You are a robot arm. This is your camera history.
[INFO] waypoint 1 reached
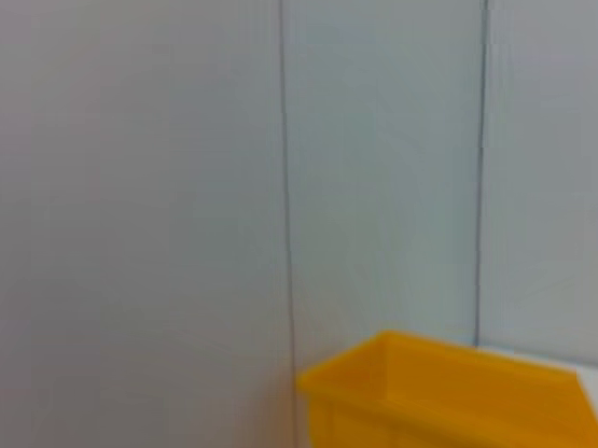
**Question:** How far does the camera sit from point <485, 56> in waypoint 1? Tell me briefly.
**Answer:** About 0.880 meters.

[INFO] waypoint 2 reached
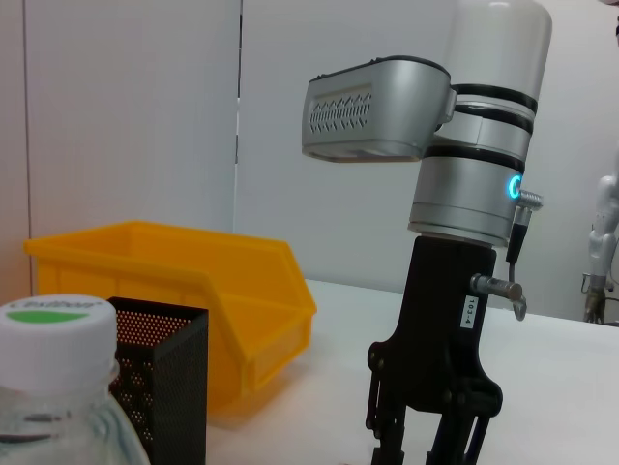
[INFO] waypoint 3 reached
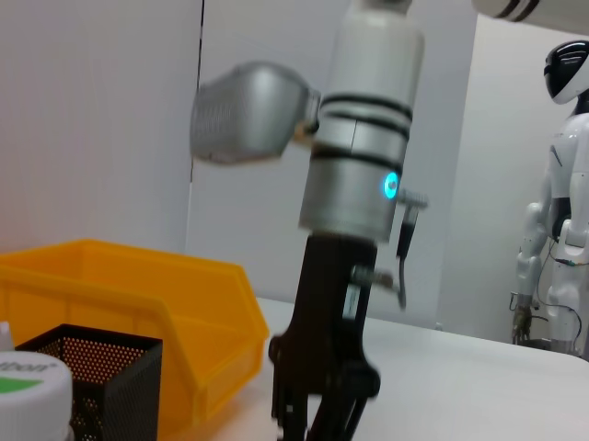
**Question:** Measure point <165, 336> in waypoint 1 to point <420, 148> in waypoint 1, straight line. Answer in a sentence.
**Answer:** My estimate is 0.415 meters.

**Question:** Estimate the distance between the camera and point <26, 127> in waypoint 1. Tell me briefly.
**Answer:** Depth: 0.395 meters.

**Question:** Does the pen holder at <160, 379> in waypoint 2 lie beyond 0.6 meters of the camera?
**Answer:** No.

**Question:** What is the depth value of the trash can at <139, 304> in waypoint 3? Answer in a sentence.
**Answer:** It's roughly 0.414 meters from the lens.

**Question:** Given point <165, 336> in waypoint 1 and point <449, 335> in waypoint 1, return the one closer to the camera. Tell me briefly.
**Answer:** Looks like point <165, 336> in waypoint 1.

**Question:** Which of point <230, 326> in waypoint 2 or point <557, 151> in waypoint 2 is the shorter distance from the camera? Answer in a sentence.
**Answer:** Point <230, 326> in waypoint 2 is in front.

